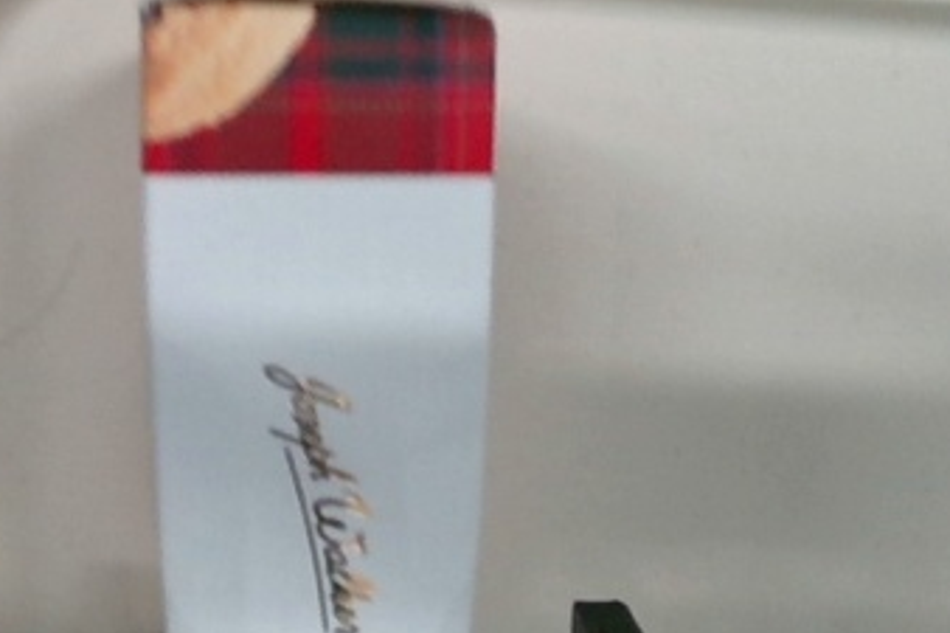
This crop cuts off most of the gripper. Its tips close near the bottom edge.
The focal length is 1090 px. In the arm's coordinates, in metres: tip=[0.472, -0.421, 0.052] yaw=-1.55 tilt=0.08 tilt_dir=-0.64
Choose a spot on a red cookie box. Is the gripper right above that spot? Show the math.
Red cookie box: at (319, 471)
Spot straight below the gripper: (244, 608)
Offset right in the picture ≈ 0.010 m
Offset up in the picture ≈ 0.032 m
Picture right, in the arm's axes = (cos(yaw), sin(yaw)) = (cos(-1.55), sin(-1.55)) = (0.021, -1.000)
Picture up, in the arm's axes = (-sin(yaw), cos(yaw)) = (1.000, 0.021)
Move = offset right · picture right + offset up · picture up = 0.010 · (0.021, -1.000) + 0.032 · (1.000, 0.021) = (0.032, -0.009) m
Goal = tip + move = (0.472, -0.421) + (0.032, -0.009) = (0.504, -0.430) m
Distance to move = √(0.032² + (-0.009)²) = 0.033 m
Lined up (within 0.02 m)? 0.033 ≥ 0.02, so no
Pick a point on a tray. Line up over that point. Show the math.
Tray: at (824, 302)
Spot straight below the gripper: (244, 608)
Offset right in the picture ≈ 0.114 m
Offset up in the picture ≈ 0.037 m
Picture right, in the arm's axes = (cos(yaw), sin(yaw)) = (cos(-1.55), sin(-1.55)) = (0.021, -1.000)
Picture up, in the arm's axes = (-sin(yaw), cos(yaw)) = (1.000, 0.021)
Move = offset right · picture right + offset up · picture up = 0.114 · (0.021, -1.000) + 0.037 · (1.000, 0.021) = (0.039, -0.113) m
Goal = tip + move = (0.472, -0.421) + (0.039, -0.113) = (0.511, -0.534) m
Distance to move = √(0.039² + (-0.113)²) = 0.120 m
Lined up before the move (within 0.02 m)? 0.120 ≥ 0.02, so no
